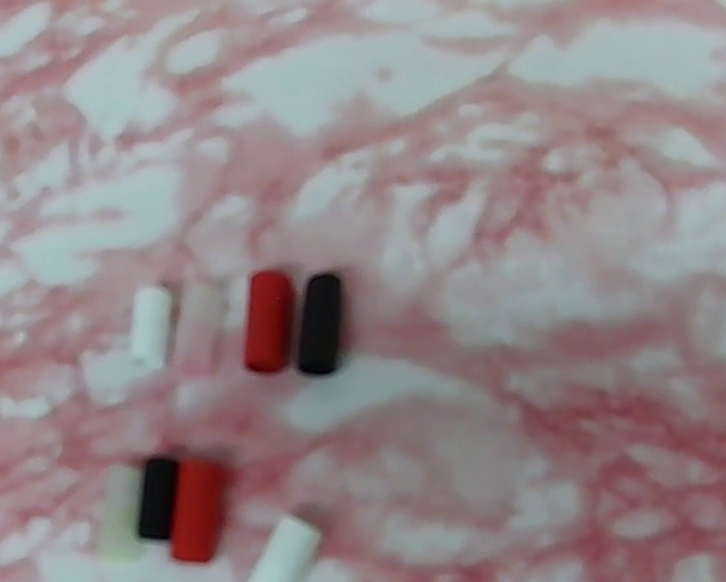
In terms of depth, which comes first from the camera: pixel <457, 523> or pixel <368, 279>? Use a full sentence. Checking pixel <457, 523> against pixel <368, 279>, the one with less depth is pixel <457, 523>.
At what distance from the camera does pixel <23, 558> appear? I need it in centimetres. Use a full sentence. From the lens, pixel <23, 558> is about 29.1 cm away.
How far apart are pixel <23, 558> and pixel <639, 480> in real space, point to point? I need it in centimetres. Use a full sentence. The distance of pixel <23, 558> from pixel <639, 480> is about 24.1 cm.
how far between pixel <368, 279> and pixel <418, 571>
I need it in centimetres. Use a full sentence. Going straight from pixel <368, 279> to pixel <418, 571> covers 11.4 cm.
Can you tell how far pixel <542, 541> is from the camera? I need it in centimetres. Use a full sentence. The depth of pixel <542, 541> is 25.9 cm.
